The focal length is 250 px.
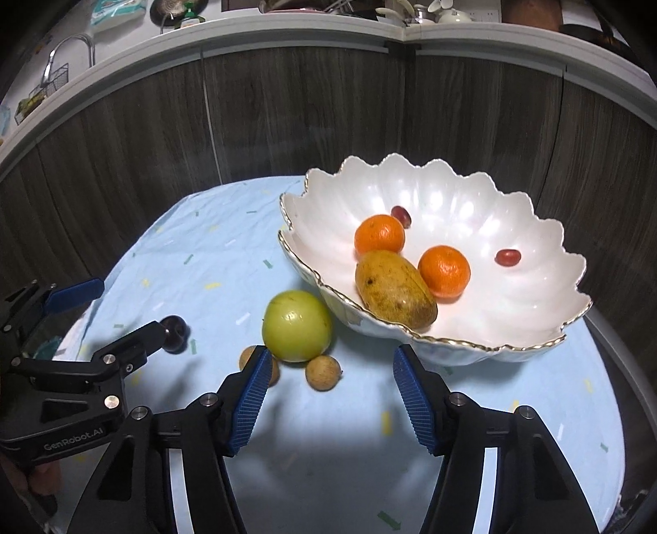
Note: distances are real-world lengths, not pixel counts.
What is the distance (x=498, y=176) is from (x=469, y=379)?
15.48 inches

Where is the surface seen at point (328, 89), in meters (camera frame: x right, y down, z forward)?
(-0.007, -0.402, 0.415)

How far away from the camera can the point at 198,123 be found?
0.358 meters

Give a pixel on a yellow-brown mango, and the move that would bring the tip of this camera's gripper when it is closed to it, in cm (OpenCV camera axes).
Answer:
[393, 287], offset (4.0, -3.3, 3.6)

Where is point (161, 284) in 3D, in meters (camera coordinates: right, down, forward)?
(-0.184, 0.003, 0.227)

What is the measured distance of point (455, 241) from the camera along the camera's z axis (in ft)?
0.882

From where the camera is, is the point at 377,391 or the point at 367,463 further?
the point at 377,391

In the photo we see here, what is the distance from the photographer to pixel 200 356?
172mm

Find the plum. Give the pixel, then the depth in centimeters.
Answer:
[175, 328], 16.9 centimeters

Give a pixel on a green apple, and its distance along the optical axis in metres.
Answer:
[296,324], 0.150 metres

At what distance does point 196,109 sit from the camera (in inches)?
13.27

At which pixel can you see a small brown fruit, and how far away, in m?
(322,371), 0.149 m

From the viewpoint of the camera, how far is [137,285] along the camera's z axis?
22.5 cm

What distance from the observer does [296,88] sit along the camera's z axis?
0.391 meters

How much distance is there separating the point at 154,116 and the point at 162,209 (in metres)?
0.200

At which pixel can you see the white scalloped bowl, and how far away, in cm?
[451,192], 28.9 cm

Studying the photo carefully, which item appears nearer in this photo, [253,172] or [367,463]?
[367,463]

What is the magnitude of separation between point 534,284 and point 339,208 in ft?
0.725

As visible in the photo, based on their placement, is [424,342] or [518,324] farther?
[518,324]

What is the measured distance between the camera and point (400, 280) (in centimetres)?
16.8

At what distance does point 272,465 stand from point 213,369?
8.3cm

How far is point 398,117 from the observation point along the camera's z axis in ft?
1.705
